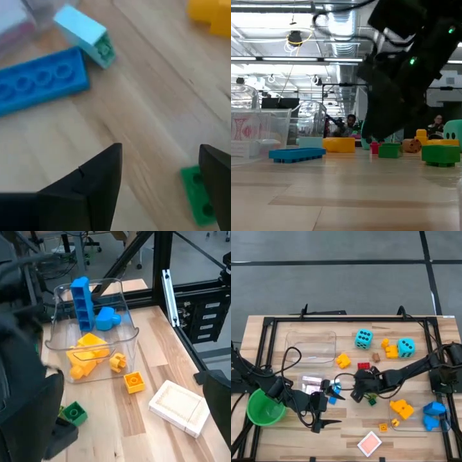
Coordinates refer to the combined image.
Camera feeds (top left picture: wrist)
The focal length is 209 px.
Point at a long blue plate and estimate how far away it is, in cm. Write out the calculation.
Pixel: (23, 83)
Endpoints: (15, 65), (28, 107)
Apparent size = sqrt((28 - 15)^2 + (107 - 65)^2) = 44 px
Actual size ≈ 3.4 cm
Distance from the camera = focal length * actual size / apparent size = 209 * 3.4 / 44 = 16.2 cm
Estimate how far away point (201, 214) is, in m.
0.121
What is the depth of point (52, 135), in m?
0.154
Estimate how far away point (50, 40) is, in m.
0.179
